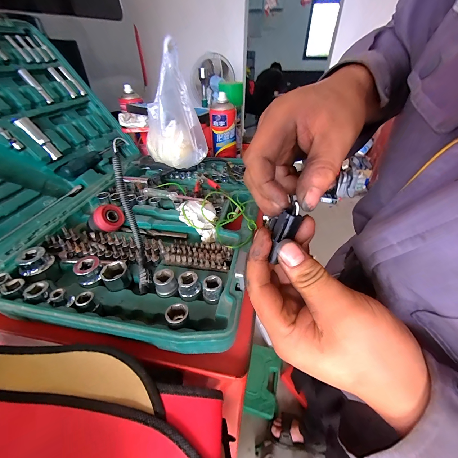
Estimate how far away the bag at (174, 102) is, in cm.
45.9
